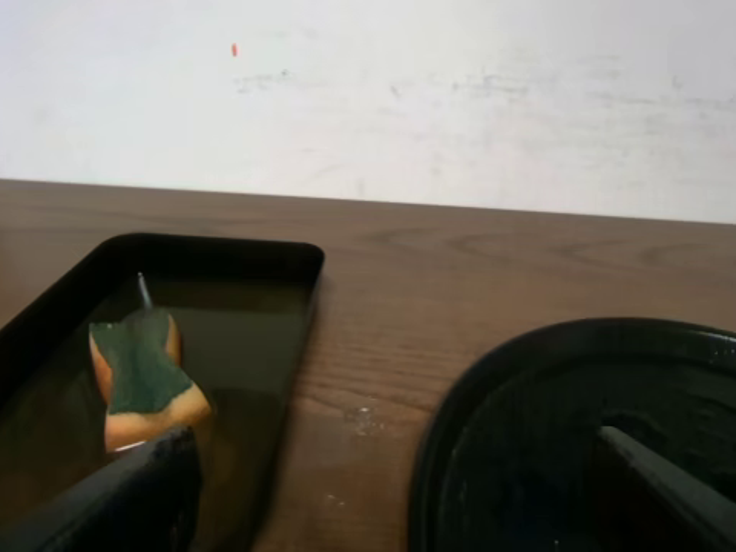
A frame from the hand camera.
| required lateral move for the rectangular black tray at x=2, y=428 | Left. |
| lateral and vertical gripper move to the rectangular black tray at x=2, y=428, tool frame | Left: 23.0 cm, down: 13.6 cm. |
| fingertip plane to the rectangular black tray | 15.0 cm. |
